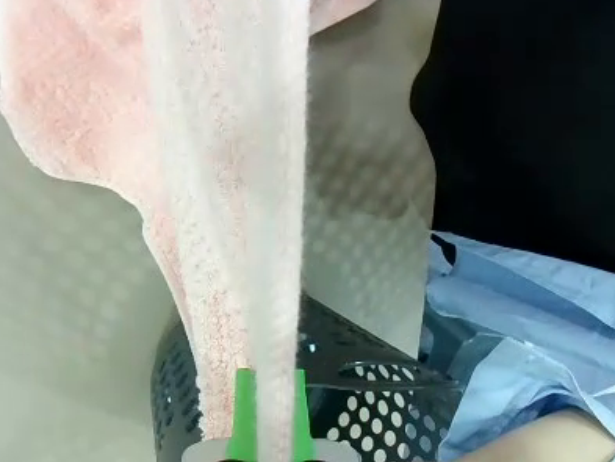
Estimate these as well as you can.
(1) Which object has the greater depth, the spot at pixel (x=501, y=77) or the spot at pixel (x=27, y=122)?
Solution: That would be the spot at pixel (x=501, y=77).
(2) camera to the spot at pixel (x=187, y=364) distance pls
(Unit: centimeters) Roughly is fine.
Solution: Estimated at 42 cm.
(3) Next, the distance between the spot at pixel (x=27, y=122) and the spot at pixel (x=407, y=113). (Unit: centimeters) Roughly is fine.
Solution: It's about 34 cm.
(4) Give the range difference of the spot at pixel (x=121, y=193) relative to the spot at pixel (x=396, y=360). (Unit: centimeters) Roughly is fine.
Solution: by 9 cm
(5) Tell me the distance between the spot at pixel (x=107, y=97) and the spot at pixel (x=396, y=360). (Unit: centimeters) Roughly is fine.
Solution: Best guess: 28 cm.
